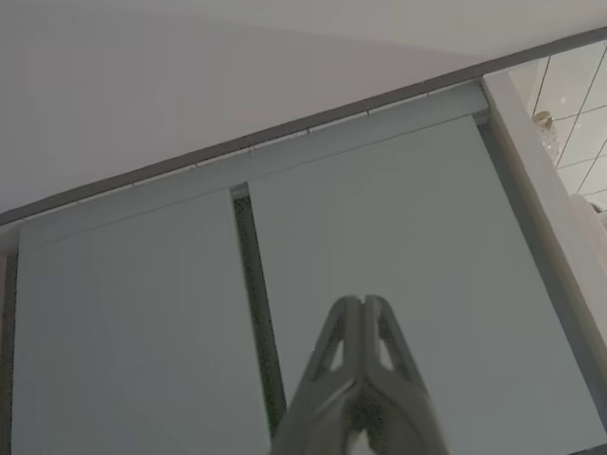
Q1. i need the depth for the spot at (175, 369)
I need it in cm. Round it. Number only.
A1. 66

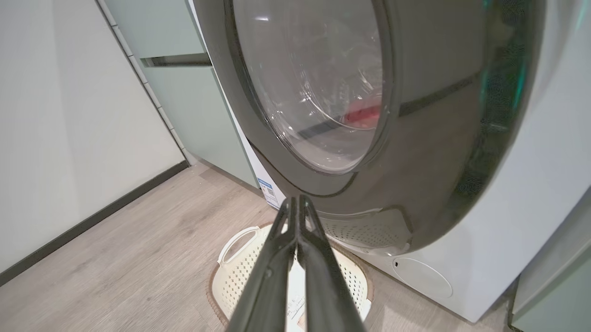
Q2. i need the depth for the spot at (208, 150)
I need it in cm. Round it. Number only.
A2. 89

